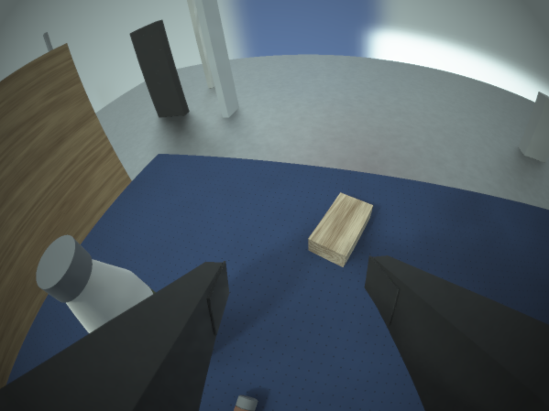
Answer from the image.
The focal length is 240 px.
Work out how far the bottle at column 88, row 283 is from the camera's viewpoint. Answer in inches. 3.2in
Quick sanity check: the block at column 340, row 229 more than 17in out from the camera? no
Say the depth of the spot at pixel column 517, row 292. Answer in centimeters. 15.1cm
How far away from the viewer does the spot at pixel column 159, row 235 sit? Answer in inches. 10.8in
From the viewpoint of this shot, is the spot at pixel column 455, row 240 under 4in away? no
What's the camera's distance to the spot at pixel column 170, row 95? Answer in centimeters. 202.4cm
